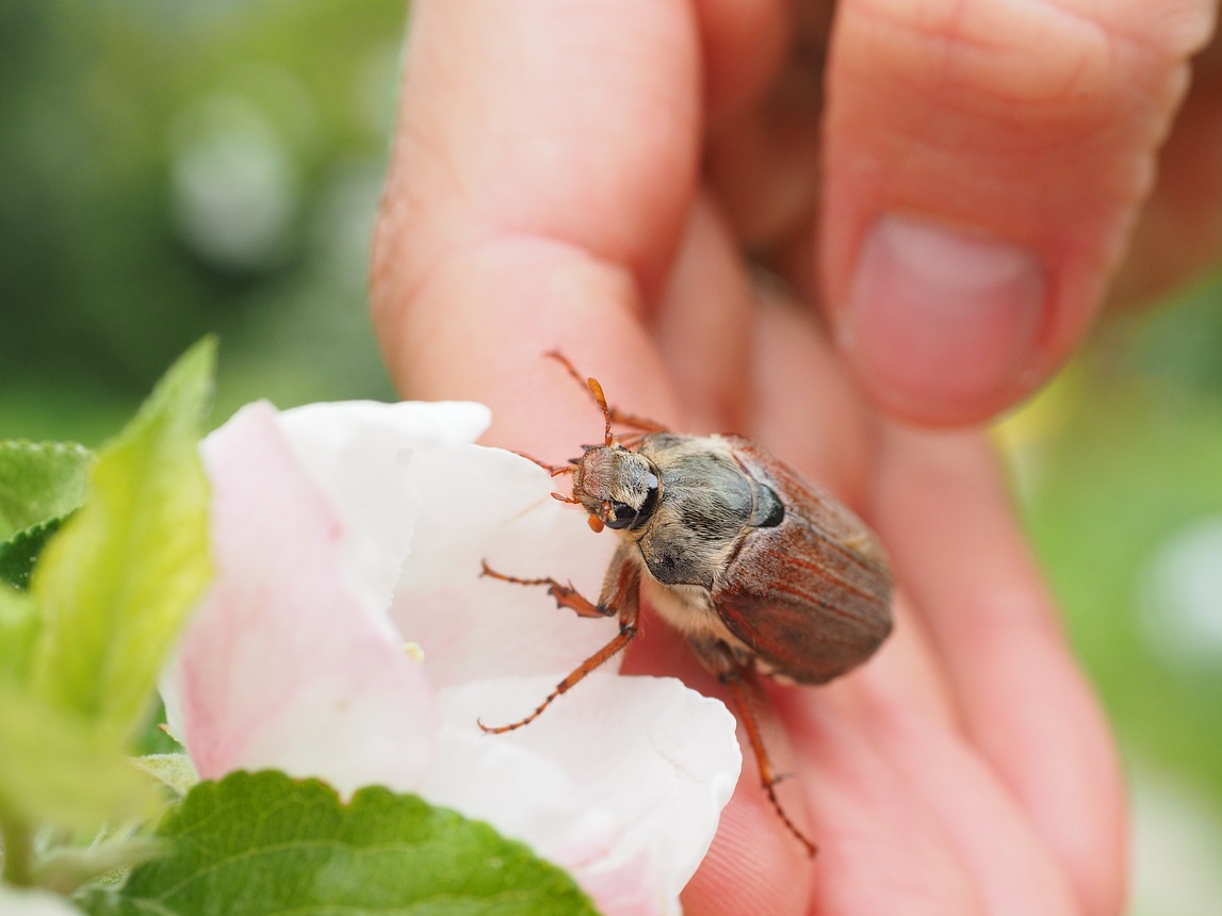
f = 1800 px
In this picture, how far from the camera is the green leaf at (130, 559)?
10.4 cm
To pick up the pink-tinged petal at (291, 636), how wide is it across?
1.4 cm
Please, the length of the pink-tinged petal at (291, 636)?
2.4 cm
